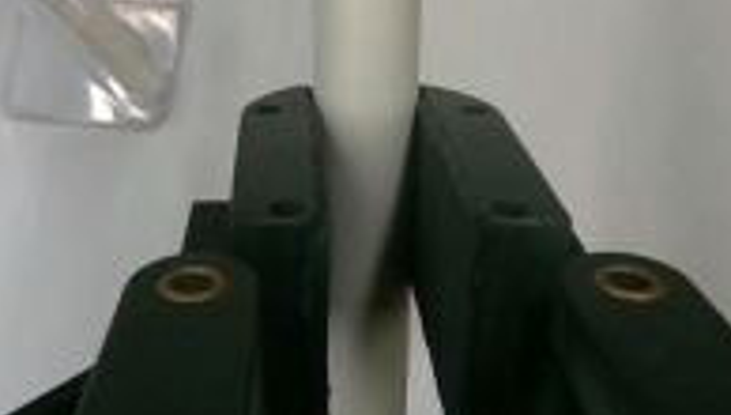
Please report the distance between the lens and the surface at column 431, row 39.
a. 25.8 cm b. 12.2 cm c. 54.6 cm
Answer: a. 25.8 cm
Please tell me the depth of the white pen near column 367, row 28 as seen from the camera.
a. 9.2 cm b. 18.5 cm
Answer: a. 9.2 cm
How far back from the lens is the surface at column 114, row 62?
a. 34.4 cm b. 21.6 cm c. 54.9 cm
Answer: b. 21.6 cm
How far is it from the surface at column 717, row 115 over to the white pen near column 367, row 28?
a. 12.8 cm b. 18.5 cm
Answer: b. 18.5 cm
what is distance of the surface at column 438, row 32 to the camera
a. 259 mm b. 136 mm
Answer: a. 259 mm
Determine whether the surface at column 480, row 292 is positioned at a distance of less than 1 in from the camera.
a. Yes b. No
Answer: b. No
